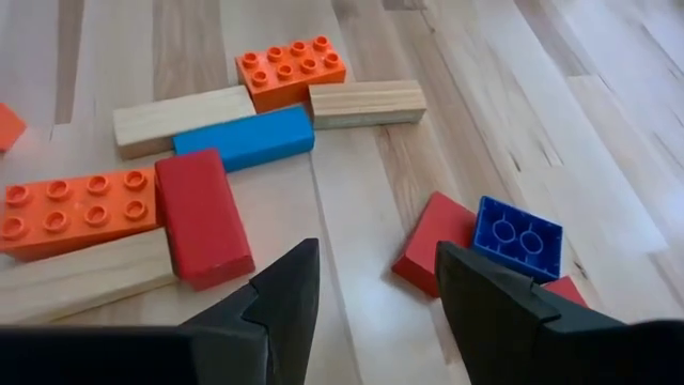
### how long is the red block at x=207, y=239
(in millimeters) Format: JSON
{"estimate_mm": 63}

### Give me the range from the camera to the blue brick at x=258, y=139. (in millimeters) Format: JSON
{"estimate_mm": 196}

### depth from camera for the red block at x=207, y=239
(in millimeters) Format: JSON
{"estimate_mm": 153}

